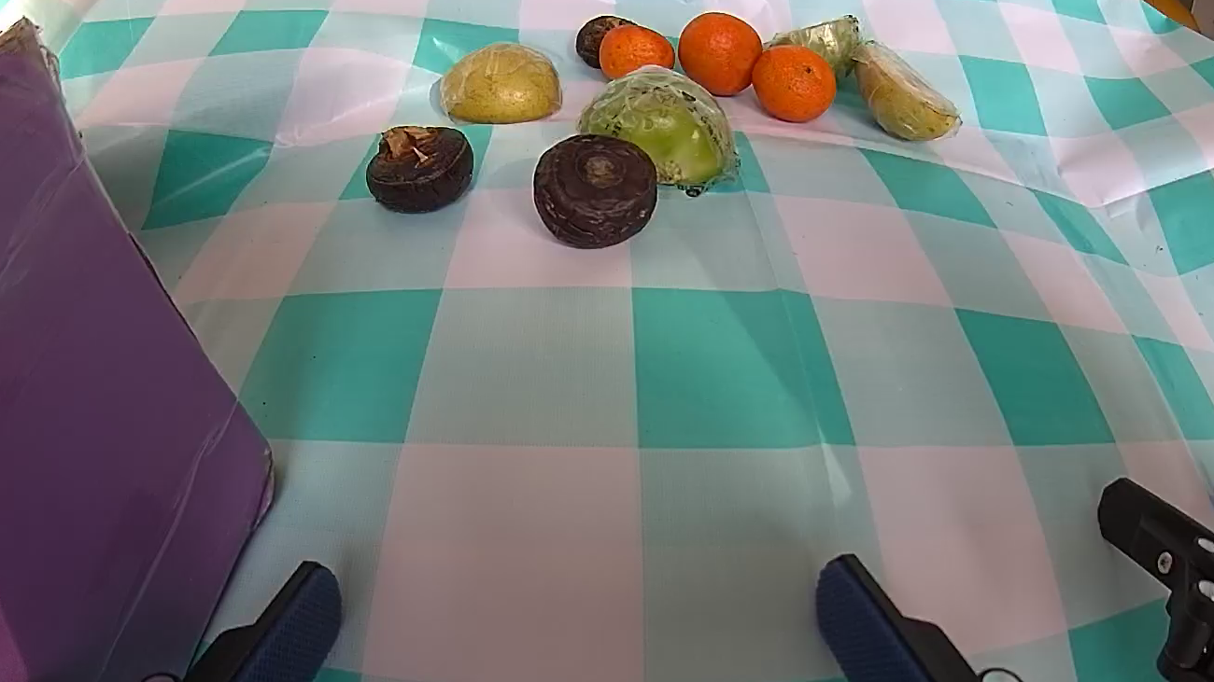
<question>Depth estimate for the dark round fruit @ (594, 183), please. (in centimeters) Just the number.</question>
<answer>16.7</answer>
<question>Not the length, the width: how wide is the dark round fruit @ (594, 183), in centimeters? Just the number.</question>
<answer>3.8</answer>
